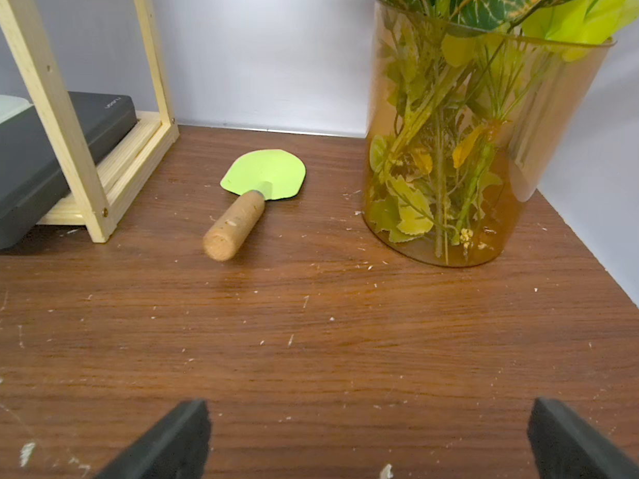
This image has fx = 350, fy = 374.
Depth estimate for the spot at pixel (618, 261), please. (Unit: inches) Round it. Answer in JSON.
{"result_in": 14}
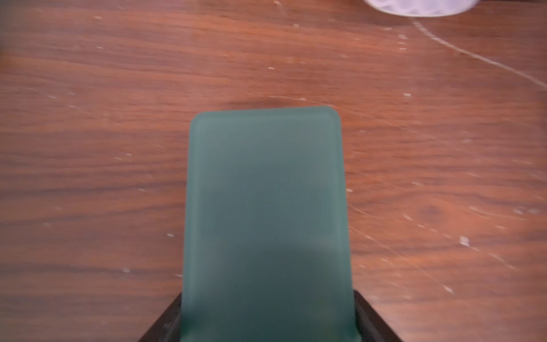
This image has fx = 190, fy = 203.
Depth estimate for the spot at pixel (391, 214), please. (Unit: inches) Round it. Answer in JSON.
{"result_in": 5}
